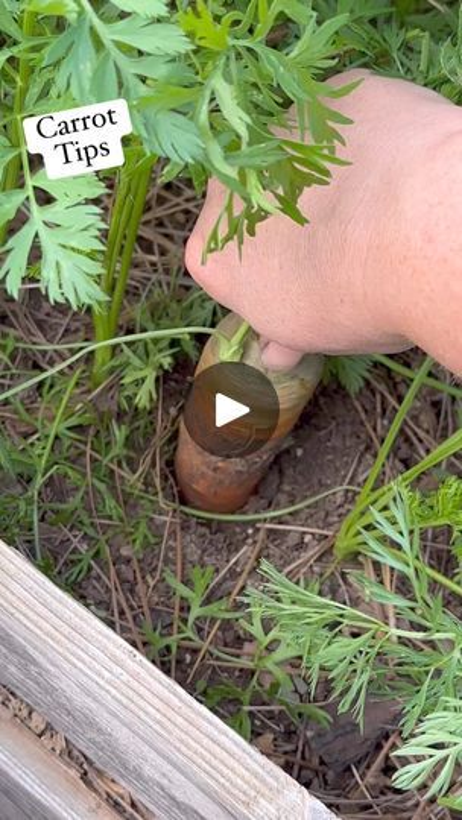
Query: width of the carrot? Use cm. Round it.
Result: 5 centimeters
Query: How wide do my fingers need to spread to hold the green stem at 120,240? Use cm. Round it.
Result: 1 centimeter
